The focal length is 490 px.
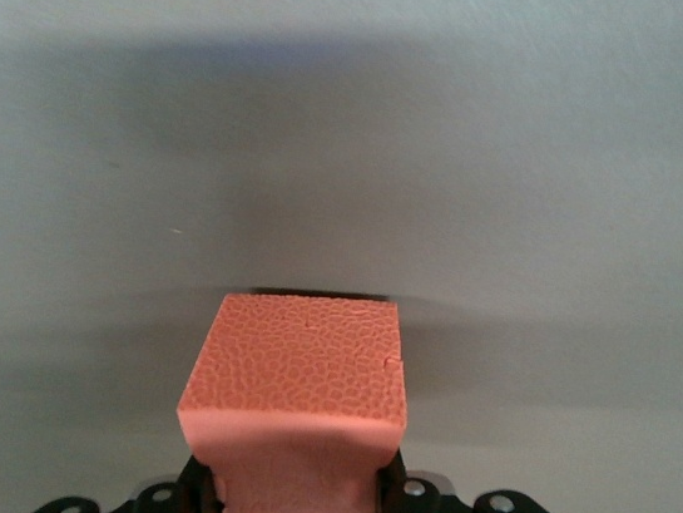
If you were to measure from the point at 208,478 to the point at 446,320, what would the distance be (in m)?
0.094

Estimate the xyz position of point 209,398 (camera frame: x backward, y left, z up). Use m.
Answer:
(-0.122, 0.034, -0.036)

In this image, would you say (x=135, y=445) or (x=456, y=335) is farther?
(x=135, y=445)

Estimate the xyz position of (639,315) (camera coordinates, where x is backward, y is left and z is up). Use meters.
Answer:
(-0.168, -0.103, -0.020)

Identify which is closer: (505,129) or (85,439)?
(505,129)

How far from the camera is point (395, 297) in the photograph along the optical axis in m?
0.171

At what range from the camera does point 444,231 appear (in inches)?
6.29

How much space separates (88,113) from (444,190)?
4.50 inches

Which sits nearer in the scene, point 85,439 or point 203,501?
point 203,501

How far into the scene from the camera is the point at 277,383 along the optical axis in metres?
0.128

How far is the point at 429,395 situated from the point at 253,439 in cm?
8.7

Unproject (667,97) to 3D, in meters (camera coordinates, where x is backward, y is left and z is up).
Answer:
(-0.139, -0.092, 0.045)

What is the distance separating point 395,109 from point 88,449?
7.76 inches

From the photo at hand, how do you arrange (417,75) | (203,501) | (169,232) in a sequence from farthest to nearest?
(169,232), (417,75), (203,501)

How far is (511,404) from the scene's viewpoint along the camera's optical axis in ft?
0.614

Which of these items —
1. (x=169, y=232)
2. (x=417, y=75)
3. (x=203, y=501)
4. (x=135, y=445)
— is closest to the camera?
(x=203, y=501)

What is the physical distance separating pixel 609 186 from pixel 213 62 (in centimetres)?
12.5

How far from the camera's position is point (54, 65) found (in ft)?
0.479

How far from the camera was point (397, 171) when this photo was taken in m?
0.153

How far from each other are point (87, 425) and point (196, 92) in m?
0.154

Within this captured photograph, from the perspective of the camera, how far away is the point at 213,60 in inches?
5.61

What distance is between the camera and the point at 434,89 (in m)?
0.142

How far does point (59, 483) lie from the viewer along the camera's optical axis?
0.224m
